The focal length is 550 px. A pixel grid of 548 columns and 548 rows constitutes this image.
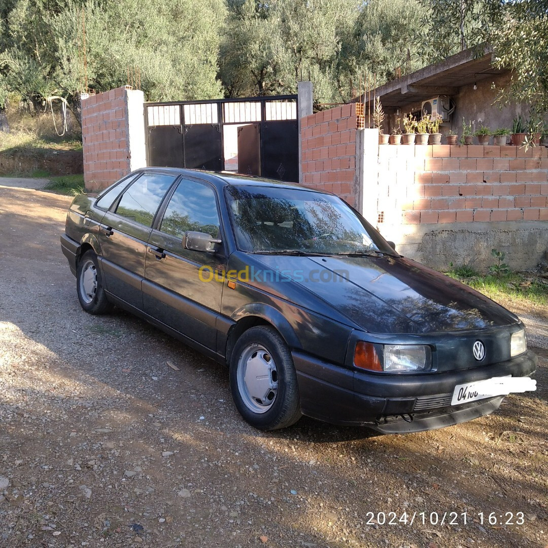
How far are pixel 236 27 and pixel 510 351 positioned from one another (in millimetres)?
24843

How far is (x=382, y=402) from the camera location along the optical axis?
2.90m

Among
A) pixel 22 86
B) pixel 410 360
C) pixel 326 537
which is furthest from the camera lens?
pixel 22 86

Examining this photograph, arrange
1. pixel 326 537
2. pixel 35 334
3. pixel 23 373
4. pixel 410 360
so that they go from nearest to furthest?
pixel 326 537 → pixel 410 360 → pixel 23 373 → pixel 35 334

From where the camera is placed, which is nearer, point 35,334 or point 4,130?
point 35,334

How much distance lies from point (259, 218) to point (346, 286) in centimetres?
98

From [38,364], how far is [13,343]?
548 millimetres

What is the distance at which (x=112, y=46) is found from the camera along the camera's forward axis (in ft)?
64.5

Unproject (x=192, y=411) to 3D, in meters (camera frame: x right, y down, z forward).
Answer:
(-0.55, 0.92, 3.65)

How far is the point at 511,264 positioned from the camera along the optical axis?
872 cm

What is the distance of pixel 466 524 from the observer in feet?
8.89

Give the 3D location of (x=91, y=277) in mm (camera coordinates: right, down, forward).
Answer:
(-1827, 33, 5449)

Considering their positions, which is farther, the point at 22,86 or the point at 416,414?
the point at 22,86

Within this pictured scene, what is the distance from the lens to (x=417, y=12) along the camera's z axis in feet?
72.8

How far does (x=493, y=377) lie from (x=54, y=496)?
2473mm

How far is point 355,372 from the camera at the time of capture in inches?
116

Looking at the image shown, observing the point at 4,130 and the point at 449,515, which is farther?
the point at 4,130

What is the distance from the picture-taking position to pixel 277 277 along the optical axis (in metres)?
3.44

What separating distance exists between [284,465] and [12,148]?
22.2 metres

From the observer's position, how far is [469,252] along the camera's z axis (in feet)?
27.9

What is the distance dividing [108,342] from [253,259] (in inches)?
74.2

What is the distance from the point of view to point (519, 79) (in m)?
7.29

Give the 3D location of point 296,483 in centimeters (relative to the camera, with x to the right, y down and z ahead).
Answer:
(12, 112, 293)
